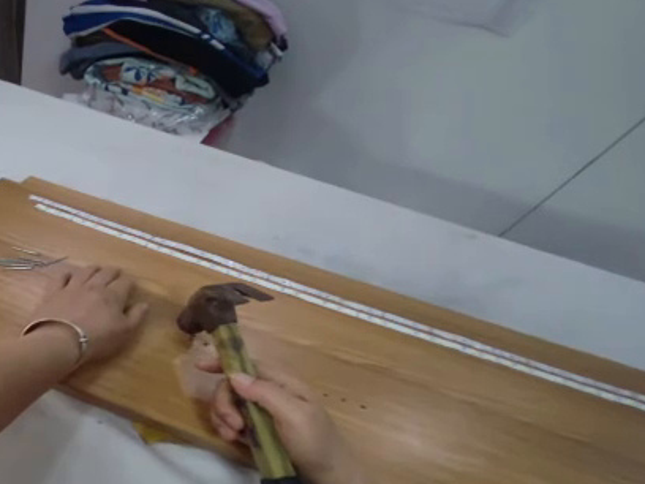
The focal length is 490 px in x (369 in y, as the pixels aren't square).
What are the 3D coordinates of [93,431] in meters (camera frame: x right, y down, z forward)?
(-0.166, 0.195, 0.334)

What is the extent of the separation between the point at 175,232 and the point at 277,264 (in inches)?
5.12

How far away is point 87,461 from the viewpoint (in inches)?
12.35

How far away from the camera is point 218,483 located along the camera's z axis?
347mm

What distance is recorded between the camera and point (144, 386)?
1.227 feet

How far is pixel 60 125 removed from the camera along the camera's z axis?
767mm

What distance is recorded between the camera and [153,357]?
401 mm

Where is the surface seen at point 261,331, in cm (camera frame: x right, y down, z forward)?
(-5.3, 11.5, 49.5)

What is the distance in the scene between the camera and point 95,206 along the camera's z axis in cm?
56.9

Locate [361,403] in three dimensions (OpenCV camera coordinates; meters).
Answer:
(0.037, 0.189, 0.461)

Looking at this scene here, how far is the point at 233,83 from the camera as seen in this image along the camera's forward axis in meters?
1.150

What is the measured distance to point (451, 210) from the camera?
1440 mm

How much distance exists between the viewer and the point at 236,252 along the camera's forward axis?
0.597 m
